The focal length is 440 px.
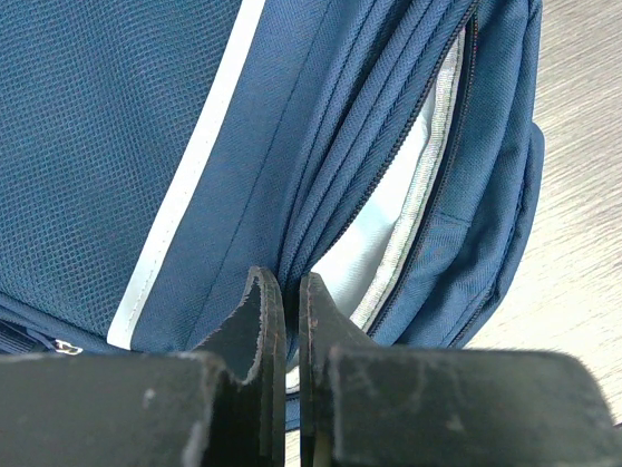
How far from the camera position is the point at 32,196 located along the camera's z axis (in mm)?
175

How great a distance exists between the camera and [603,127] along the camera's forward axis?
28.6cm

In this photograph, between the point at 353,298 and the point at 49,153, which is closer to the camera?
the point at 49,153

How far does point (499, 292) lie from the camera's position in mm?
236

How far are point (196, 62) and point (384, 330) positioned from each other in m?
0.153

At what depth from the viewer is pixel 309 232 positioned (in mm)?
134

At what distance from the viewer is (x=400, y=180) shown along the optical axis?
23.2cm

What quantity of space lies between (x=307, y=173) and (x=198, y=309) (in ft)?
0.258

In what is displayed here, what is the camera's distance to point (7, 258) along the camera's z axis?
0.174m

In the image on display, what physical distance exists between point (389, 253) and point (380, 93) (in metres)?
0.107

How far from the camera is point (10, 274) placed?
6.84 inches

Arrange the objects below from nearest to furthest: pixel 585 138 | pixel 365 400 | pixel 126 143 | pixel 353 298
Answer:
pixel 365 400 < pixel 126 143 < pixel 353 298 < pixel 585 138

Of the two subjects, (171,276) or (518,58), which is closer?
(171,276)

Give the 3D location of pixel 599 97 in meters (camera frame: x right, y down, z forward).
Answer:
(0.188, -0.089, 0.285)

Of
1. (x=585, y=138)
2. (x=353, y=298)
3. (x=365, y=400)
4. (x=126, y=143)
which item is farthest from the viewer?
(x=585, y=138)

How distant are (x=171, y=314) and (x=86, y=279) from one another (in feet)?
0.123

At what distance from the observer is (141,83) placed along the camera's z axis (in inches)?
6.62

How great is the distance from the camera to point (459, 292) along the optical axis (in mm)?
228

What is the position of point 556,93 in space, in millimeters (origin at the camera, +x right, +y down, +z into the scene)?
(159, -91, 283)

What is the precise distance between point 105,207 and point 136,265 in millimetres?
27

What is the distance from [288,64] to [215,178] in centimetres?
5.2

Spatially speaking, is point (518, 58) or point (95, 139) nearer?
point (95, 139)

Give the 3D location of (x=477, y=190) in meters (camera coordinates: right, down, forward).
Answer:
(0.087, -0.023, 0.231)
